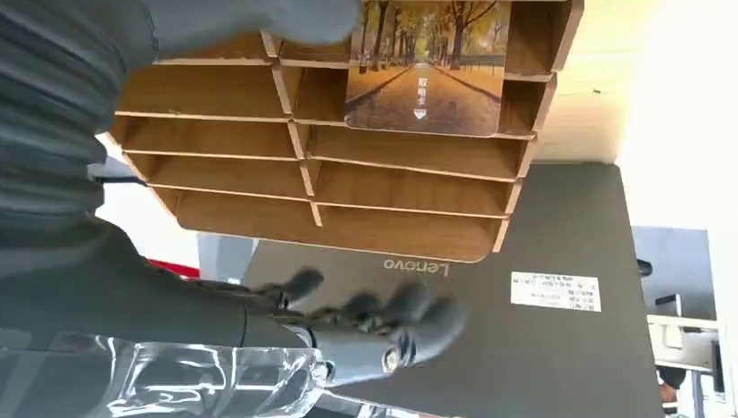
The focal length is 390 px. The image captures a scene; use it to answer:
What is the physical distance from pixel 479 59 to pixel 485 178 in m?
0.057

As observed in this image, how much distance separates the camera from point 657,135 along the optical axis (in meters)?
0.335

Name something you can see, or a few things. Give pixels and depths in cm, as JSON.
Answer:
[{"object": "card", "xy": [426, 72], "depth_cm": 13.2}]

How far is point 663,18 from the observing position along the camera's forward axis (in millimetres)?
229

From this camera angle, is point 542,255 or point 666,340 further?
point 666,340

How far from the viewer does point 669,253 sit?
2.627m

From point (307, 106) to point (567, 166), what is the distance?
1.044 feet

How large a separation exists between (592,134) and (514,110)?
9.57 inches

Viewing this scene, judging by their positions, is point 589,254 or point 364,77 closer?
point 364,77

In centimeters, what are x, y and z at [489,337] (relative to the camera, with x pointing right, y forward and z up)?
(9.4, 30.0, -10.0)

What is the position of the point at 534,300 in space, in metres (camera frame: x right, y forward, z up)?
(0.132, 0.308, -0.073)

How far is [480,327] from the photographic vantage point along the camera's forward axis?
30.7 cm

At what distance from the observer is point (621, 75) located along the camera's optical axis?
27.4 centimetres

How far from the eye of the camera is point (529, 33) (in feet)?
0.429

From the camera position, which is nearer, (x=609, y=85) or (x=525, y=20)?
(x=525, y=20)

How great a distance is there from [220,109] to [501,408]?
262 millimetres

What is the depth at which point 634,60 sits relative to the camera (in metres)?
0.260

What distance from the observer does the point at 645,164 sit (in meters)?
0.382
